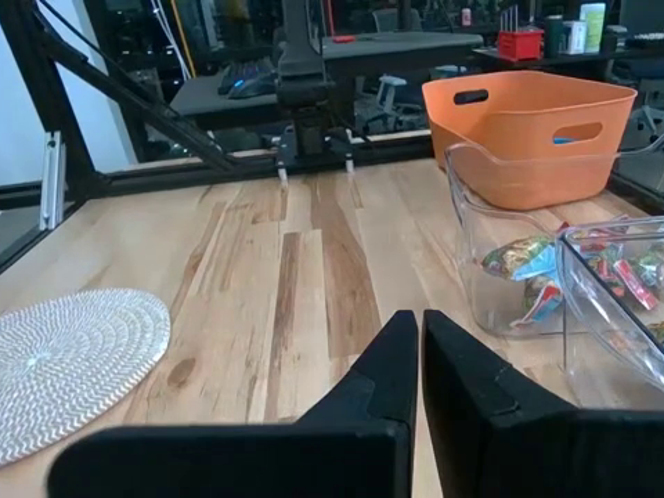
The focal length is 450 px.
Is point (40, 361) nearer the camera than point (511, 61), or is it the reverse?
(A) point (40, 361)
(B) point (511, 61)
(A) point (40, 361)
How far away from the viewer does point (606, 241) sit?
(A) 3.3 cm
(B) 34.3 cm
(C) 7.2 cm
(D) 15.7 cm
(B) 34.3 cm
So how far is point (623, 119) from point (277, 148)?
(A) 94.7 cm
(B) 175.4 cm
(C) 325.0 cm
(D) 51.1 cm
(D) 51.1 cm
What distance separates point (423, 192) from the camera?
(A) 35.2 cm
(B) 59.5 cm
(B) 59.5 cm
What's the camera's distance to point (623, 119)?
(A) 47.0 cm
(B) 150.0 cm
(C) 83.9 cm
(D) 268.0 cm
(A) 47.0 cm
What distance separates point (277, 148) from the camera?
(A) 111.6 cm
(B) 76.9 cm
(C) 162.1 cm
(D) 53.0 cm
(B) 76.9 cm
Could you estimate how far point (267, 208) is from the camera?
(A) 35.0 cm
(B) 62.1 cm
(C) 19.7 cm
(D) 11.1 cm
(B) 62.1 cm
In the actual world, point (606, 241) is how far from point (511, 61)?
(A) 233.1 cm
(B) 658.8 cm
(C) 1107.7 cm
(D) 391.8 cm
(A) 233.1 cm
